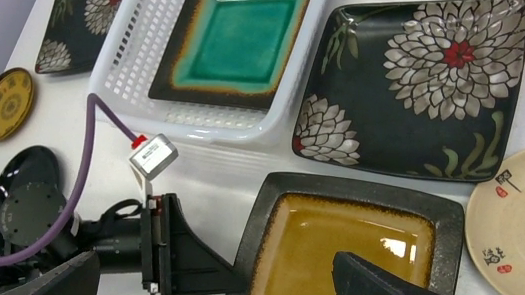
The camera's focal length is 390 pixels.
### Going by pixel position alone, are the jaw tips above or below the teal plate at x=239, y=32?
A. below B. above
A. below

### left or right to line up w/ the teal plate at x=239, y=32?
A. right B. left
A. right

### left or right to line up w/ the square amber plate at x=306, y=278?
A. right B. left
A. right

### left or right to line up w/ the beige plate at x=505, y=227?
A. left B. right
B. right

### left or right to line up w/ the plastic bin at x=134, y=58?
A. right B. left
B. left

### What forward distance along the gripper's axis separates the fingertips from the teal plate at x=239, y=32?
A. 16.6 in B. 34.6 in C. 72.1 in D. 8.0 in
A. 16.6 in

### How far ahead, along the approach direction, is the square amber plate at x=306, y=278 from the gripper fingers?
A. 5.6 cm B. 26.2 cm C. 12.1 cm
C. 12.1 cm

